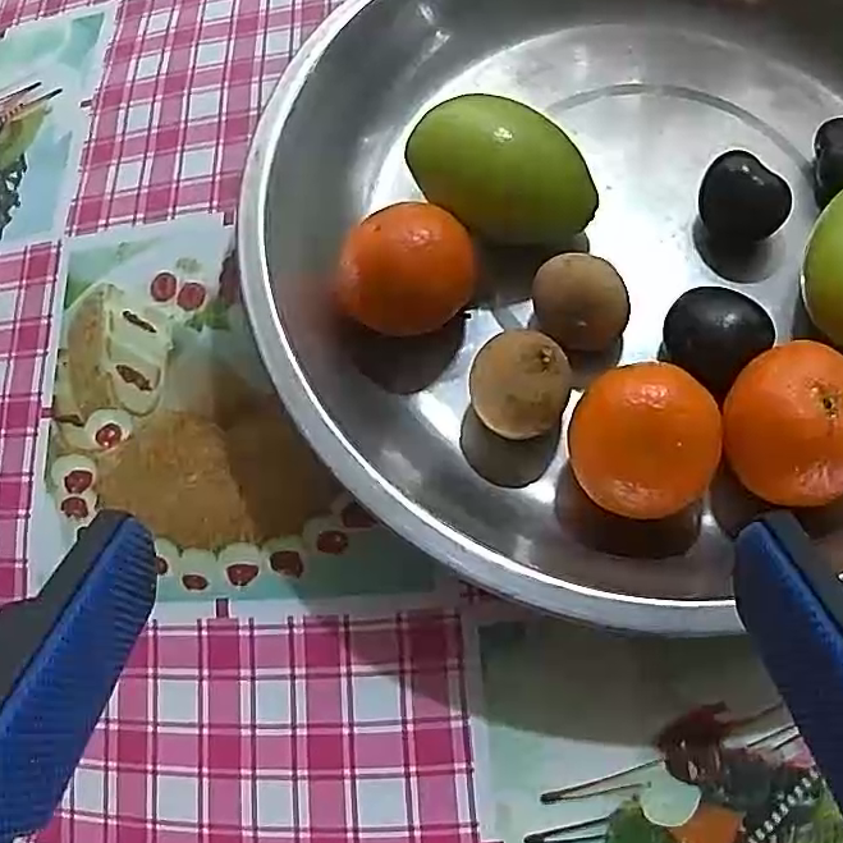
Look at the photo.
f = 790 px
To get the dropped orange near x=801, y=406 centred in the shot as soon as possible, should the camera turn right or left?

Right

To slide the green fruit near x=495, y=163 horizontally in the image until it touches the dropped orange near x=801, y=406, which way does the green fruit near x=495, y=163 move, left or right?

Right

